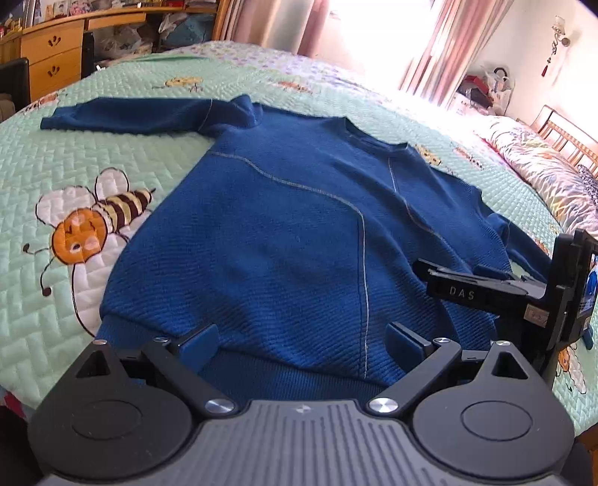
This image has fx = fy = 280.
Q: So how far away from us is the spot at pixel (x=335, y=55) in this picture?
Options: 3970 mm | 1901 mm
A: 1901 mm
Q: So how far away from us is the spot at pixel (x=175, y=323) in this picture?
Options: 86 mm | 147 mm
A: 147 mm
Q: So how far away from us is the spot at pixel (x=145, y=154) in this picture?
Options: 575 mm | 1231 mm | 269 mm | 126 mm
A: 269 mm
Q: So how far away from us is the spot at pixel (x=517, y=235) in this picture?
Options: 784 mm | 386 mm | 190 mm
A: 386 mm
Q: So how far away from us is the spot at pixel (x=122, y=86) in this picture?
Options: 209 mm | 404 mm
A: 404 mm
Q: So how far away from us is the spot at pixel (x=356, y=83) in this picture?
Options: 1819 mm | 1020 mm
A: 1020 mm
